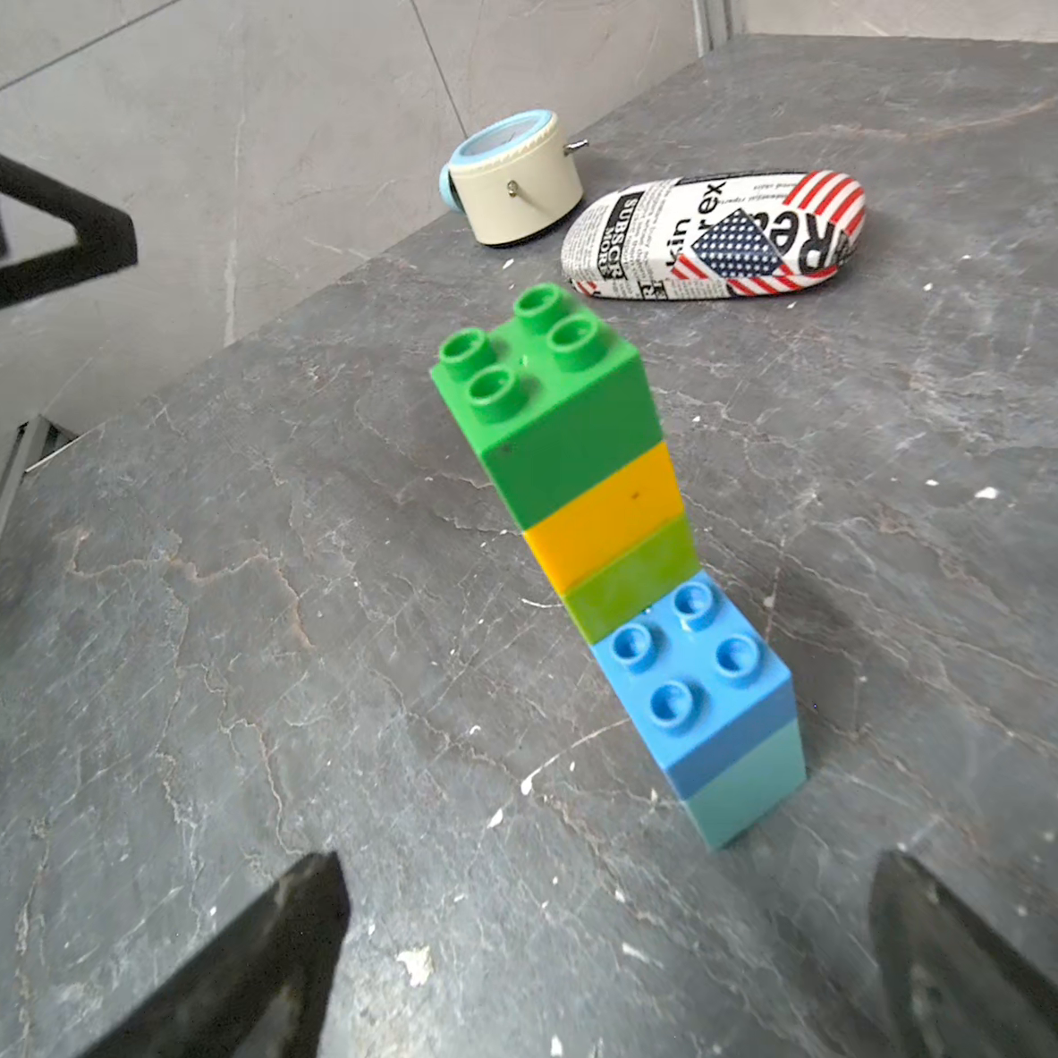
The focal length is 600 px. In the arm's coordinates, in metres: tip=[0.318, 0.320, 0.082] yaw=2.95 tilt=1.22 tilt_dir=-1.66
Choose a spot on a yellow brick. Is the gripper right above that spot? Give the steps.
Yellow brick: at (620, 512)
Going straight down, the gripper lands at: (691, 963)
Error right in the image ≈ 0.006 m (as if seen from straight overhead; perspective puts the point's pixel left of the landing spot)
Error up in the image ≈ 0.055 m
Image right, in the arm's axes = (cos(yaw), sin(yaw)) = (cos(2.95), sin(2.95)) = (-0.982, 0.190)
Image up, in the arm's axes = (-sin(yaw), cos(yaw)) = (-0.190, -0.982)
Move = error right * image right + error up * image up = 0.006 * (-0.982, 0.190) + 0.055 * (-0.190, -0.982) = (-0.016, -0.053) m
New position = tip + move = (0.318, 0.320) + (-0.016, -0.053) = (0.302, 0.267) m
Distance to move = sqrt((-0.016)^2 + (-0.053)^2) = 0.055 m
Lined up (within 0.02 m)? 0.055 >= 0.02, so no
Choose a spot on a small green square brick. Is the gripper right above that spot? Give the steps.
Small green square brick: at (732, 802)
Going straight down, the gripper lands at: (691, 963)
Error right in the image ≈ 0.015 m
Error up in the image ≈ 0.025 m
Image right, in the arm's axes = (cos(yaw), sin(yaw)) = (cos(2.95), sin(2.95)) = (-0.982, 0.190)
Image up, in the arm's axes = (-sin(yaw), cos(yaw)) = (-0.190, -0.982)
Move = error right * image right + error up * image up = 0.015 * (-0.982, 0.190) + 0.025 * (-0.190, -0.982) = (-0.019, -0.022) m
New position = tip + move = (0.318, 0.320) + (-0.019, -0.022) = (0.299, 0.298) m
Distance to move = sqrt((-0.019)^2 + (-0.022)^2) = 0.029 m
Lined up (within 0.02 m)? 0.029 >= 0.02, so no
